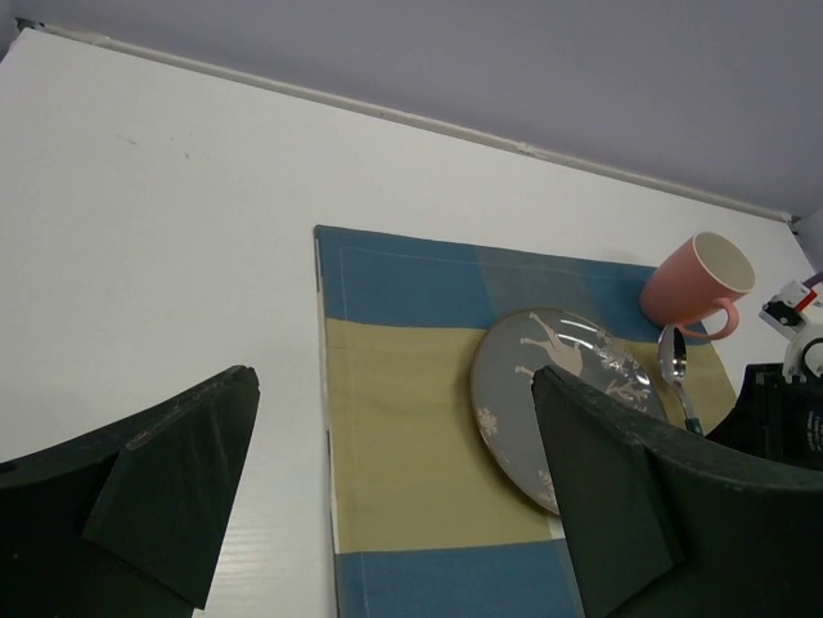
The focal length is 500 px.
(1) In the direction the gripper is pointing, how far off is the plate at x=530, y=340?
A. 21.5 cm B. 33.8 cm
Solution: A. 21.5 cm
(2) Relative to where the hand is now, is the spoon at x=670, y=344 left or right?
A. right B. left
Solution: A. right
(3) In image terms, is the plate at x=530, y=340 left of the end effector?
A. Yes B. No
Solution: B. No
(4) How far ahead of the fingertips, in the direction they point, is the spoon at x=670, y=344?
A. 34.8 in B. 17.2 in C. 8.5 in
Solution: C. 8.5 in
